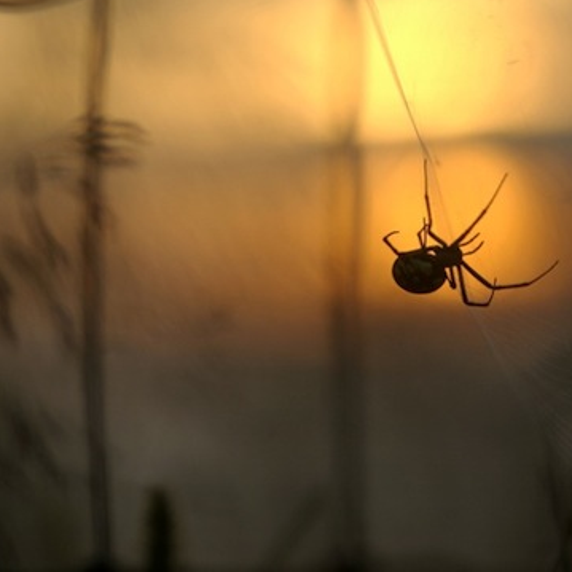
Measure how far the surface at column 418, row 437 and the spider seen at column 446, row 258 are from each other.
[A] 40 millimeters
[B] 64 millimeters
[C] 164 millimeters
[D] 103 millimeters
A
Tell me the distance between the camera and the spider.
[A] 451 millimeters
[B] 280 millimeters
A
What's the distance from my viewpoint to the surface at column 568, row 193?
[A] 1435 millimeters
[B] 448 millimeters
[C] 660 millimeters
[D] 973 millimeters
B
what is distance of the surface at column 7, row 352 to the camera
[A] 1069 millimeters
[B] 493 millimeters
B
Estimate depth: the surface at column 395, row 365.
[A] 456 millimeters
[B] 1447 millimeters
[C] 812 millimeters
A
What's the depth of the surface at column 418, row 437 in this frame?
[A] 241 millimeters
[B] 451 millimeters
B
